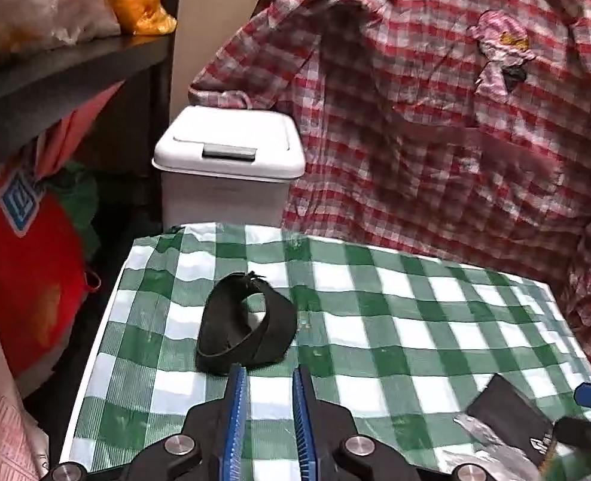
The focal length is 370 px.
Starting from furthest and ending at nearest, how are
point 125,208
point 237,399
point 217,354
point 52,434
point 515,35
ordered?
point 125,208 > point 515,35 > point 52,434 > point 217,354 > point 237,399

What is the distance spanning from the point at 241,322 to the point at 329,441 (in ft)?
0.57

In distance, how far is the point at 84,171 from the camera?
51.9 cm

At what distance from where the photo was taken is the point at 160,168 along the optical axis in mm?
429

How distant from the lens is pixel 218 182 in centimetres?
44.5

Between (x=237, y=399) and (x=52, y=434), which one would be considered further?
(x=52, y=434)

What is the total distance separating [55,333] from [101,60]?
299mm

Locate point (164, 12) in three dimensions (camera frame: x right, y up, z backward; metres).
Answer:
(-0.195, 0.365, -0.473)

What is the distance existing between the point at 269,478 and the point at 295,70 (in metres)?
0.57

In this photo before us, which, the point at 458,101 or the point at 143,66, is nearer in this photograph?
the point at 143,66

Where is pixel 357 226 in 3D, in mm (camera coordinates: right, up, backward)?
(123, 30, -725)

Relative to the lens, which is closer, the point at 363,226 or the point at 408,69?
the point at 408,69

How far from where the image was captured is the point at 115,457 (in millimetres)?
149

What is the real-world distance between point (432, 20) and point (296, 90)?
0.863 feet

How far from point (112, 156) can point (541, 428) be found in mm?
706

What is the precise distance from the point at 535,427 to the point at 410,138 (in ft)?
1.64

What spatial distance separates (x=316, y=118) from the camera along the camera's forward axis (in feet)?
2.00

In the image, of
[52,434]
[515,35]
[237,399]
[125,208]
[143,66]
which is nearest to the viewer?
[237,399]

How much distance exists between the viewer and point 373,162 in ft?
2.21

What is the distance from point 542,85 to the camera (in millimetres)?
458

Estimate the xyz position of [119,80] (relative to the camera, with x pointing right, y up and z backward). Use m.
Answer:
(-0.183, 0.177, -0.336)

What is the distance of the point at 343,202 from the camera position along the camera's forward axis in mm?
713

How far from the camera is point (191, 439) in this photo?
0.07 meters
